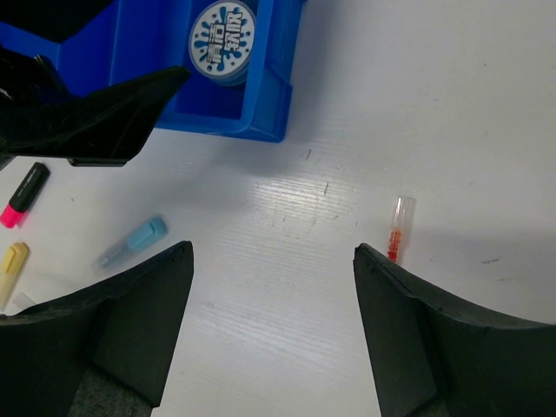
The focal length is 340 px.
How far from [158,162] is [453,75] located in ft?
1.024

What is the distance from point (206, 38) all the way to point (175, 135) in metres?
0.133

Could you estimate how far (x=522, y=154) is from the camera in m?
0.264

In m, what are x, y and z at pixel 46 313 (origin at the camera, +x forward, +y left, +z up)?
(0.072, 0.051, -0.023)

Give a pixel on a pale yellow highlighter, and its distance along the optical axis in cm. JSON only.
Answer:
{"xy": [10, 265], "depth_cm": 47.2}

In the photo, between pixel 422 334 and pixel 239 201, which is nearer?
pixel 422 334

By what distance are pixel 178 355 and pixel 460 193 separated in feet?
1.115

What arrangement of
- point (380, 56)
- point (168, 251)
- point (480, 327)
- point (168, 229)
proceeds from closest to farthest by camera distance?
point (480, 327) → point (168, 251) → point (380, 56) → point (168, 229)

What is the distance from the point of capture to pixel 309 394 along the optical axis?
1.084 feet

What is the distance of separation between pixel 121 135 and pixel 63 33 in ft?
0.303

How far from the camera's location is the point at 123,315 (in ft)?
0.286

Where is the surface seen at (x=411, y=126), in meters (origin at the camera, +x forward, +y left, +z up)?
(0.293, -0.108, 0.069)

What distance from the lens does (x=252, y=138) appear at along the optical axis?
1.103ft

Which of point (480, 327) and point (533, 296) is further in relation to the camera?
point (533, 296)

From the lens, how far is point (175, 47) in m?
0.375

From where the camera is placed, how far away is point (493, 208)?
0.272 m

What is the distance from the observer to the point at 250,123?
0.843 ft

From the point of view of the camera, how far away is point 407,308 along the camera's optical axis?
84 mm

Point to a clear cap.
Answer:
(397, 230)
